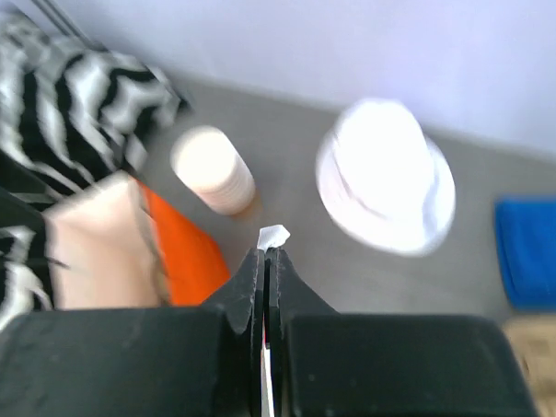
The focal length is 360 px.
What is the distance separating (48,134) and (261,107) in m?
0.40

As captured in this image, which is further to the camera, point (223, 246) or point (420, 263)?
point (223, 246)

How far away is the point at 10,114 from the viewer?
649 mm

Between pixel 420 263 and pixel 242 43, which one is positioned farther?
pixel 242 43

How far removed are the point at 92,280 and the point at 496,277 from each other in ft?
1.82

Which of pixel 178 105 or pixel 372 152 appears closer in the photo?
pixel 372 152

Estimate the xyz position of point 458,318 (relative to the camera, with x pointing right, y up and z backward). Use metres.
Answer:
(0.017, -0.011, -0.035)

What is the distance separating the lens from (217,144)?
1.668 feet

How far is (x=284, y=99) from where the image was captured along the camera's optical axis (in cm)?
74.5

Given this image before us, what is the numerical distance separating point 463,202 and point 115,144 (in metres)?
0.65

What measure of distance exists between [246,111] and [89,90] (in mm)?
304

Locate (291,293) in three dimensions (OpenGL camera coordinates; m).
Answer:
(0.003, -0.022, -0.093)

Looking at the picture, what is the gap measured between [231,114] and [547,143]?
0.57m

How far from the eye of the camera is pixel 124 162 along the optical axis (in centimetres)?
74.9

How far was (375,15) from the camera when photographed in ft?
1.60

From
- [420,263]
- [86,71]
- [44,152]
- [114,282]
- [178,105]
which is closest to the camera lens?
[114,282]

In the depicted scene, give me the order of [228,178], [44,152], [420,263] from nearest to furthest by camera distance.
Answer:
1. [228,178]
2. [420,263]
3. [44,152]

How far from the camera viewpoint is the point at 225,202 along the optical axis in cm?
55.9

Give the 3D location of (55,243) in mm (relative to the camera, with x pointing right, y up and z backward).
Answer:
(-255, -40, -408)

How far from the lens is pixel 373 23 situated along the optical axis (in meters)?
0.50

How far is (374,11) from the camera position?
0.48 meters

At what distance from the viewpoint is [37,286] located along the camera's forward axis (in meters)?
0.61

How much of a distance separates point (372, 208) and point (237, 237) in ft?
0.81
